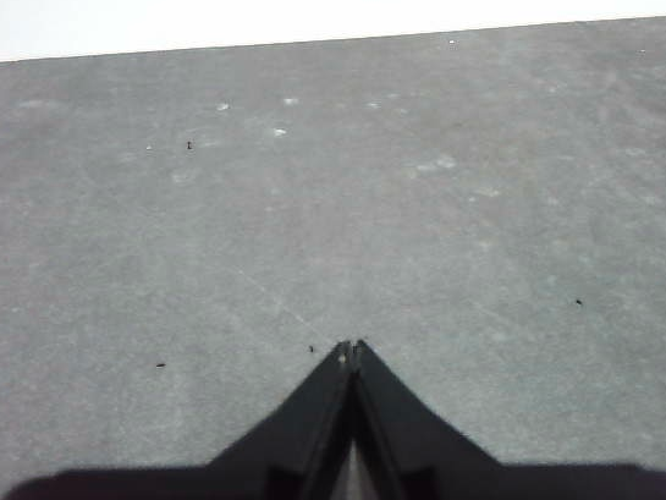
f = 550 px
Prompt: Not the pixel distance, the real one: how far is the spot at pixel <11, 308> from the spot at pixel <293, 455>?
Response: about 28.2 cm

Prompt: farther from camera: the spot at pixel <627, 22> or the spot at pixel <11, 308>?
Response: the spot at pixel <627, 22>

Prompt: Could you estimate how far the spot at pixel <89, 433> is from the camera?
Response: about 24.1 cm

Prompt: Along the viewing direction, how far away is the spot at pixel <213, 253>?
Response: about 34.1 cm

